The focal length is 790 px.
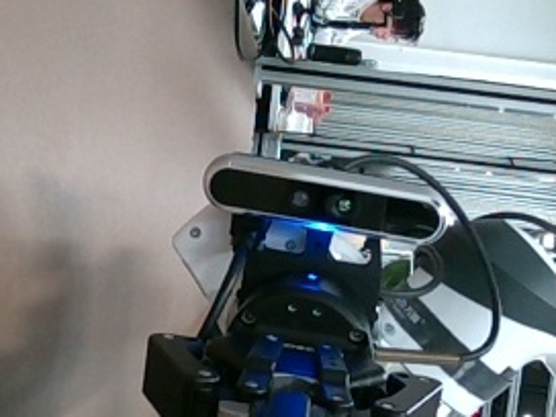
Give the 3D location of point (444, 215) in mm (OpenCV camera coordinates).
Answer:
(76, 4, 362)

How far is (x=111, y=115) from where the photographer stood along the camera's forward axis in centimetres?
57.2

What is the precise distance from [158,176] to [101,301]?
189 millimetres

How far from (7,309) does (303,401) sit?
9.11 inches

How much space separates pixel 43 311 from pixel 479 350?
271 millimetres

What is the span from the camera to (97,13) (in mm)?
518

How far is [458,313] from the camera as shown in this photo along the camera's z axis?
52.9 cm

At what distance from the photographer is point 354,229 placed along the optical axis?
350 millimetres

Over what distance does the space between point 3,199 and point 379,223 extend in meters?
0.183

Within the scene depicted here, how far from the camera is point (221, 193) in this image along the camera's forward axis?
355mm

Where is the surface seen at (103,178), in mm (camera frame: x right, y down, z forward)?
(-121, -19, 560)

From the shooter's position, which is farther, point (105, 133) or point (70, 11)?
point (105, 133)

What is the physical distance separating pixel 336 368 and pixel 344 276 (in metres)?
0.071

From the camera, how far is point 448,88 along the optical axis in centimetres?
144.9

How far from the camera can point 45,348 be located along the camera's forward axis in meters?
0.467

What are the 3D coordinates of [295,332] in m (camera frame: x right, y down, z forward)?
(0.007, 0.051, 0.321)

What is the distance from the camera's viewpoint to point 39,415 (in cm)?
46.6

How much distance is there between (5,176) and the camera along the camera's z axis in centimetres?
39.3

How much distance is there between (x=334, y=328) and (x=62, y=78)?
23.6cm
